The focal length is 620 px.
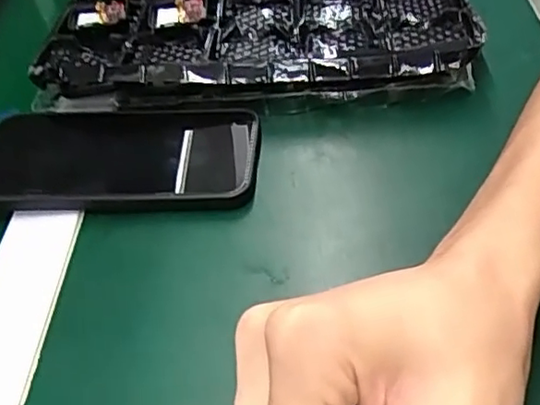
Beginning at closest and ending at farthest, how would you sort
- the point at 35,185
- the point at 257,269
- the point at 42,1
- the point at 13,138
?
the point at 257,269
the point at 35,185
the point at 13,138
the point at 42,1

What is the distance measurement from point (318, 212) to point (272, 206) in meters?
0.025

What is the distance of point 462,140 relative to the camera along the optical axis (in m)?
0.371

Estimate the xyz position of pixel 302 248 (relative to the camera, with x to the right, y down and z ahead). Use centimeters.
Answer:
(1.6, 2.3, 31.2)

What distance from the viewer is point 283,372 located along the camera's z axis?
6.86 inches

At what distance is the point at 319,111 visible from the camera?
1.287 ft

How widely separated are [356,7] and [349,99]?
0.085 metres

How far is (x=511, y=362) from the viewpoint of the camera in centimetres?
19.2

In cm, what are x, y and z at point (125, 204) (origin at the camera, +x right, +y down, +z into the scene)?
(-7.8, 0.1, 34.1)

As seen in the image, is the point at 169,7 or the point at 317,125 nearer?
the point at 317,125

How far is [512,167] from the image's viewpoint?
10.26 inches

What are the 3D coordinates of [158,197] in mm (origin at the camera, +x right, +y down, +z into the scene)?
(-59, -2, 337)

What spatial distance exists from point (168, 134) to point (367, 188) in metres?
0.123

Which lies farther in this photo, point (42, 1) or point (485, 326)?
point (42, 1)

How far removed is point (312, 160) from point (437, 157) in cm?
7.5

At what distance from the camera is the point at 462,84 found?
0.383m

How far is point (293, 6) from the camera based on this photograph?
1.475ft

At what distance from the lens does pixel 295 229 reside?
323mm

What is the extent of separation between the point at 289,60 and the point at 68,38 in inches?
6.41

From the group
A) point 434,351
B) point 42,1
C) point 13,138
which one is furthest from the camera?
point 42,1

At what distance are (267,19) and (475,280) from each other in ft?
0.952

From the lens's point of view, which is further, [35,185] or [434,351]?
[35,185]

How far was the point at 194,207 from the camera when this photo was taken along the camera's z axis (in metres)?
0.338
